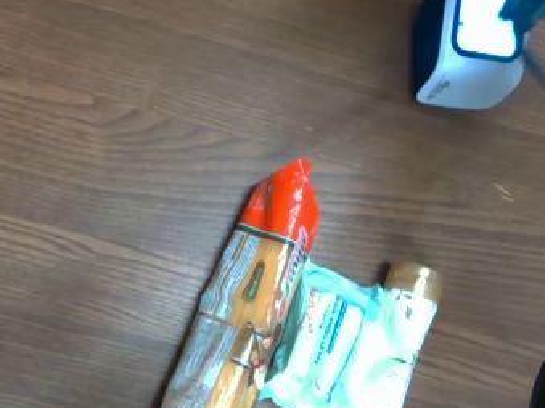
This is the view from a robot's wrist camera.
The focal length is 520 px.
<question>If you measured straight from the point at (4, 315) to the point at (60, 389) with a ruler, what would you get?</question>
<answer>~7 centimeters</answer>
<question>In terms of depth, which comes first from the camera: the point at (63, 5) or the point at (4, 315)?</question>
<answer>the point at (4, 315)</answer>
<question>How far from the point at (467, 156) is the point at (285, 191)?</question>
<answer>~22 centimeters</answer>
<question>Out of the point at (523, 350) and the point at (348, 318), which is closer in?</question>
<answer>the point at (348, 318)</answer>
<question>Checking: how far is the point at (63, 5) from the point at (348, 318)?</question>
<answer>~38 centimeters</answer>
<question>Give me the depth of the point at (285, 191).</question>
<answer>~42 centimeters</answer>
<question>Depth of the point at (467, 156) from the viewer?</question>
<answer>~54 centimeters</answer>
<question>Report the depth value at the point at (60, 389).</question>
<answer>~40 centimeters</answer>
